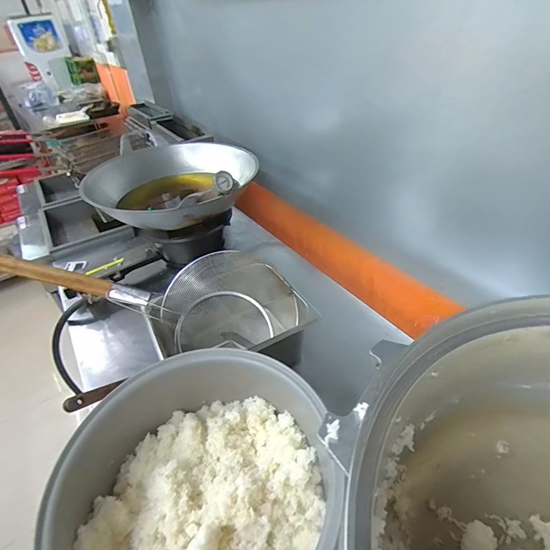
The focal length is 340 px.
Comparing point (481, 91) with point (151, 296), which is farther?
point (481, 91)

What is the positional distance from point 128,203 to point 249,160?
42.5 cm

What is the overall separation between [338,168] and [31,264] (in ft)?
3.54

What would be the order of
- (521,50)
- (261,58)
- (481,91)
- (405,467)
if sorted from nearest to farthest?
(405,467)
(521,50)
(481,91)
(261,58)

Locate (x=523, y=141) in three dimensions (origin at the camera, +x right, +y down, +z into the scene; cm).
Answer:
(74.7, -40.2, 103.4)

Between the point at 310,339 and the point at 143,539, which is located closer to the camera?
the point at 143,539

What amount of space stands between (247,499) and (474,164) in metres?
1.19

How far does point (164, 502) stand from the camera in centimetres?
45.6

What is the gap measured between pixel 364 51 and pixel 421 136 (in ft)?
1.13

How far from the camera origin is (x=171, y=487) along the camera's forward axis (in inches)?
18.27

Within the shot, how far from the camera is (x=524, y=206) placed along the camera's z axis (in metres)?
1.08

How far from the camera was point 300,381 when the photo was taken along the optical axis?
52.6 cm

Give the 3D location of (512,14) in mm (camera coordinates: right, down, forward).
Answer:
(626, -687, 905)

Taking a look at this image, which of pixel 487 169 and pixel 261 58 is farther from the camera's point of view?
pixel 261 58

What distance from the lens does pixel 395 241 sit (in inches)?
56.01

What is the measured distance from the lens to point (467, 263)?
125.6 cm

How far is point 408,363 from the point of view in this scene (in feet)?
1.03

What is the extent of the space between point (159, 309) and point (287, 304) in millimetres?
311

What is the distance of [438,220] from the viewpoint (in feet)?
4.23

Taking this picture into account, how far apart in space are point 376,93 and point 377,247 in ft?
1.93

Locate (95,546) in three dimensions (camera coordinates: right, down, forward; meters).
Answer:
(-0.222, 0.334, 0.424)

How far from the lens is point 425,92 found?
3.687 ft

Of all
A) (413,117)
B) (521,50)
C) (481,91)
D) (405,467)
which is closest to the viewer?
(405,467)
